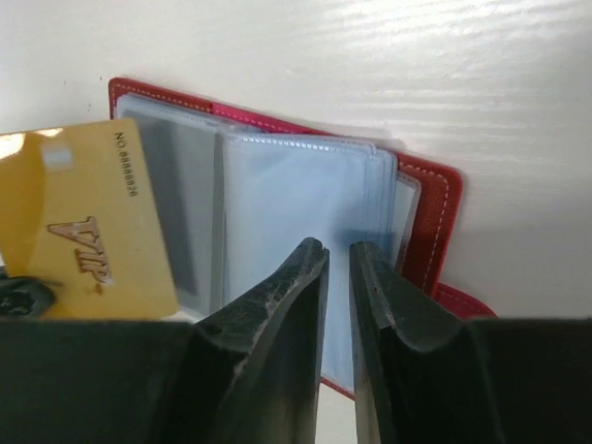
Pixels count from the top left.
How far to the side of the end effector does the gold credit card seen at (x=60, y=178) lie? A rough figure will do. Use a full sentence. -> The arm's lateral step to align the jaws with the gold credit card seen at (x=60, y=178) is 10 cm to the left.
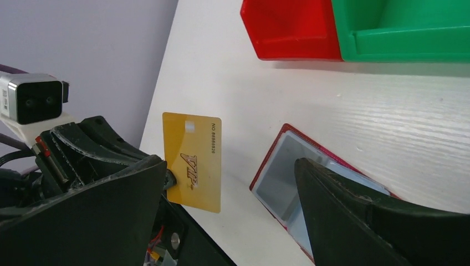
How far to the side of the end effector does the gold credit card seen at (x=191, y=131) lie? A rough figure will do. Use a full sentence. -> The arm's lateral step to align the jaws with the gold credit card seen at (x=191, y=131) is 3 cm to the left.
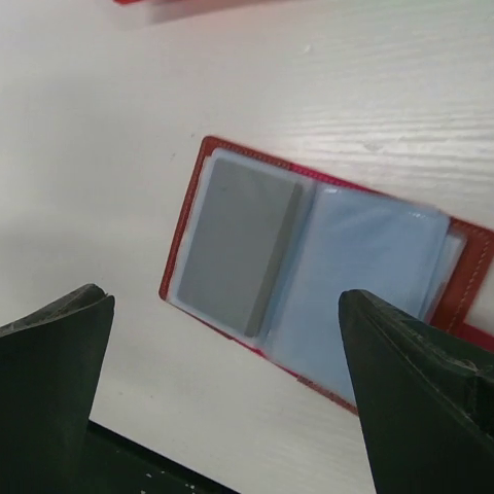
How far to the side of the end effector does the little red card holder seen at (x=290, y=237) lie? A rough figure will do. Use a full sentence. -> The arm's lateral step to align the jaws with the little red card holder seen at (x=290, y=237) is 3 cm to the right.
